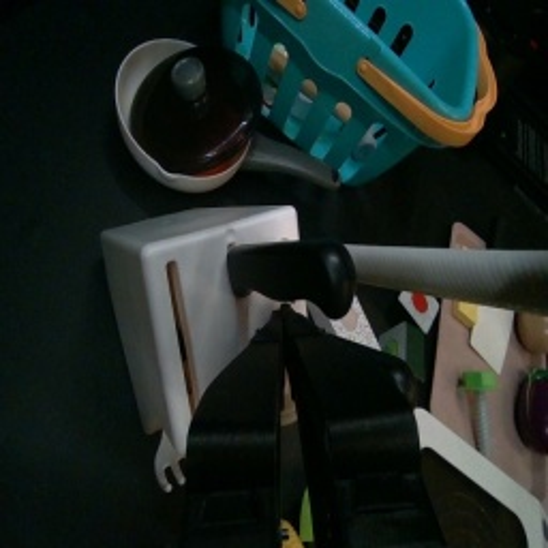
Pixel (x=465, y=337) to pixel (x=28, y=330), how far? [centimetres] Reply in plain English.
roughly 43.1 centimeters
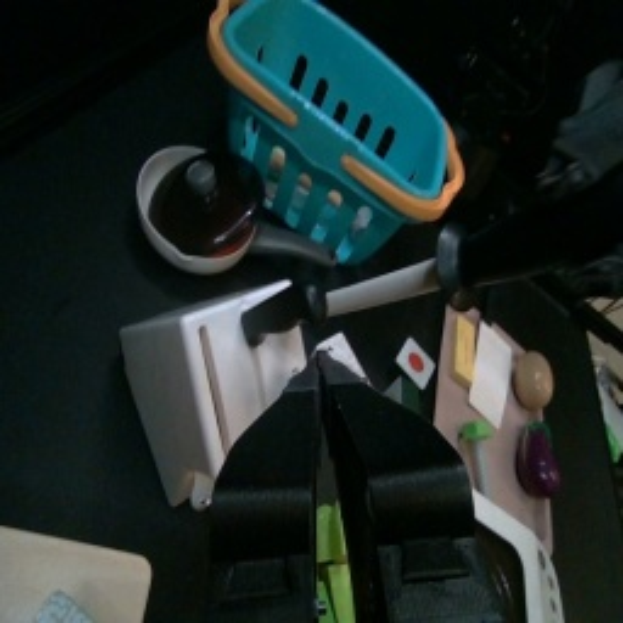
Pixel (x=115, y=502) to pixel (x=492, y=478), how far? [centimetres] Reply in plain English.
roughly 39.0 centimeters
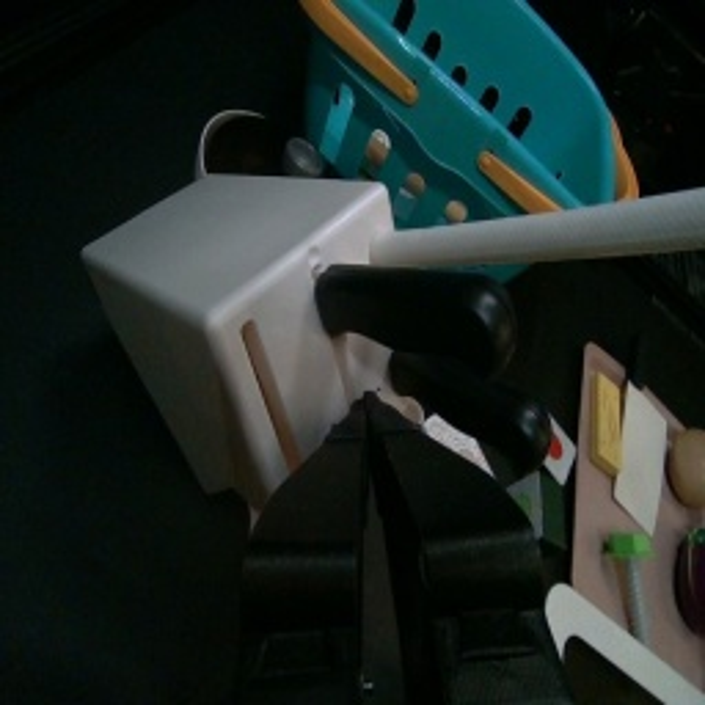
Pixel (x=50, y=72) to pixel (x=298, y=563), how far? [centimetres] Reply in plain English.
roughly 34.3 centimeters
